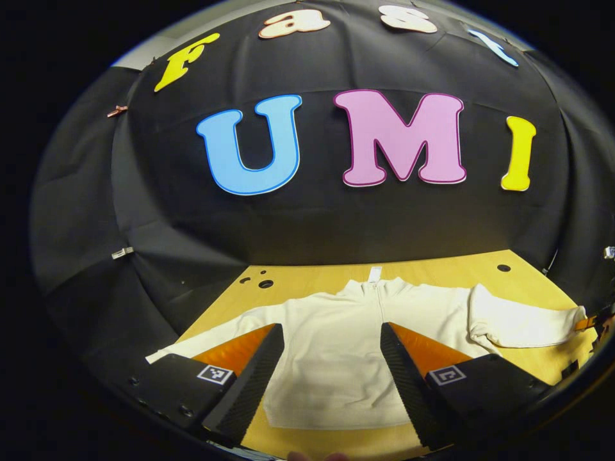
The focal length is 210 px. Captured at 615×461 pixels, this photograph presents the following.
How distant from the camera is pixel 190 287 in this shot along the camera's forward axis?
74.8 cm

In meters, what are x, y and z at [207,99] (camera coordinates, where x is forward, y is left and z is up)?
(0.470, 0.337, 0.472)

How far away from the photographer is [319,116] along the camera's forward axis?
1.503ft

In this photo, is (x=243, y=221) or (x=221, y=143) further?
(x=243, y=221)

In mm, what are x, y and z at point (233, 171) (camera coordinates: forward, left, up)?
(568, 226, 201)

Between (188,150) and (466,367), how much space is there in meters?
0.790

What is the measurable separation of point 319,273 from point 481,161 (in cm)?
67.3

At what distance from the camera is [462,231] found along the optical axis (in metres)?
0.533

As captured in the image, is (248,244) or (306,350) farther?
(248,244)

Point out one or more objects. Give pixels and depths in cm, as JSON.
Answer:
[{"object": "white zip-neck garment", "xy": [330, 378], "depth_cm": 27.6}, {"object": "wooden table", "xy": [436, 269], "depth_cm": 56.7}]

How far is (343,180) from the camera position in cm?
53.7

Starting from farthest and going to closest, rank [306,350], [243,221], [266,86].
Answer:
[243,221] > [266,86] > [306,350]

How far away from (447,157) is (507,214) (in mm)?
354

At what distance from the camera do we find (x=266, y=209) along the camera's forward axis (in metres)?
0.633

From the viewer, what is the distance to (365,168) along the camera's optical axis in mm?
504

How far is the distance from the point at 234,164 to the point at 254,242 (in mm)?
318

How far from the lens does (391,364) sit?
0.313ft

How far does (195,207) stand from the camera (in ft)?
2.199
